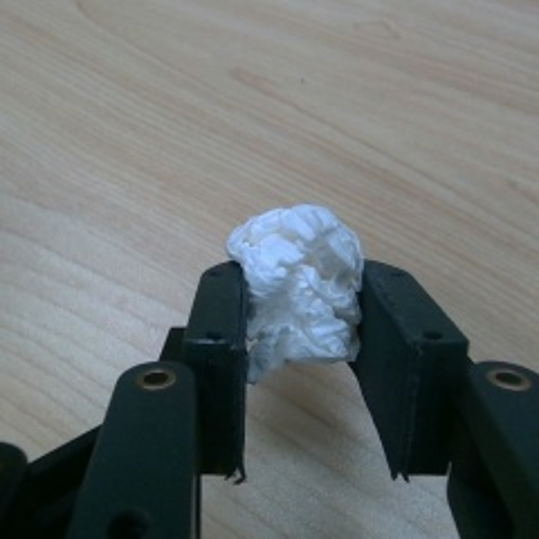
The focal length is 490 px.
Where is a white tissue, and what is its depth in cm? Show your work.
Pixel: (295, 248)
Edge pixels: (287, 209), (313, 360)
Apparent span = √((313 - 287)² + (360 - 209)²) = 153 px
Actual span ≈ 3.1 cm
Distance from the camera = focal length × actual span / apparent span = 490 × 3.1 / 153 = 9.9 cm
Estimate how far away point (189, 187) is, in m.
0.171
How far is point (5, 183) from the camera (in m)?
0.174
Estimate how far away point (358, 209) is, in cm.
16.5
